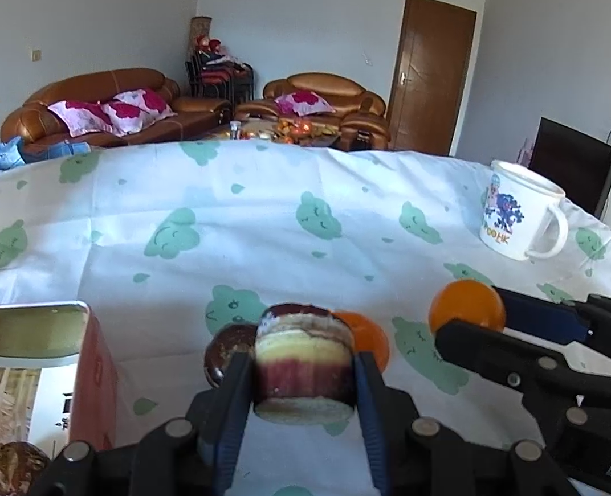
> Find the real distance, not the image one, between the point at (402, 324) and the point at (443, 395).
2.5 inches or so.
> Which is nearer to us in this shot, the point at (402, 324) or the point at (280, 144)?
The point at (402, 324) is closer to the camera.
> Are the camera and the point at (361, 249) separated by more than 9 inches? Write 1 for yes and 0 for no.
1
